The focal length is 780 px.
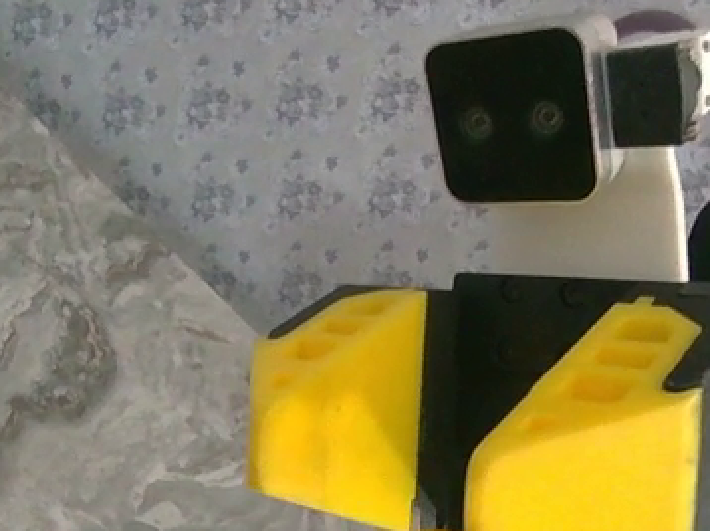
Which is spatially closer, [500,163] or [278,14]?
[500,163]

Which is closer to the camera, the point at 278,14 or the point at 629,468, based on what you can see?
the point at 629,468

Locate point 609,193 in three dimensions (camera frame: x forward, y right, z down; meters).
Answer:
(0.181, 0.060, -0.017)

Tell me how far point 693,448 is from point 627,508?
1.4 cm

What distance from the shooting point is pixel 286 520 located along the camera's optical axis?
0.576 meters

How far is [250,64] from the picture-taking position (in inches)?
27.40

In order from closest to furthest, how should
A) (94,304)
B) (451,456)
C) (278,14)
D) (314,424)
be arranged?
(314,424), (451,456), (94,304), (278,14)

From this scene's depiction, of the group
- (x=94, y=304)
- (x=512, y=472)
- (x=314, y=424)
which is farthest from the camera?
(x=94, y=304)

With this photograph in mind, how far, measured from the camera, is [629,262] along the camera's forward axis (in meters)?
0.182

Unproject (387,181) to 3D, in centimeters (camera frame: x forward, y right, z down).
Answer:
(69.5, 3.0, -7.5)

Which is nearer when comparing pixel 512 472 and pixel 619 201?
pixel 512 472

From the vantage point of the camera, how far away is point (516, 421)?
0.119m

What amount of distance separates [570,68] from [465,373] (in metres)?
0.078

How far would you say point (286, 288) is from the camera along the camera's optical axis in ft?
2.480

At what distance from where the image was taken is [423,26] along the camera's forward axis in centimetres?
64.4

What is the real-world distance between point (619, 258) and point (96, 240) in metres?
0.533

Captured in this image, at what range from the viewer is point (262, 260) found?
0.753m

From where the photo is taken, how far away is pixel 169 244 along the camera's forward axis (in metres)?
0.773

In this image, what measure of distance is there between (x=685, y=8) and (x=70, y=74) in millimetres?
543

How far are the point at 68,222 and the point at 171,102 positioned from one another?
16.1cm

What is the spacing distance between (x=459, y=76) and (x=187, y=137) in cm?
57.9

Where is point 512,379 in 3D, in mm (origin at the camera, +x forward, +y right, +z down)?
(190, 39, 28)

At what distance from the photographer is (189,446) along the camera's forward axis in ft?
1.842
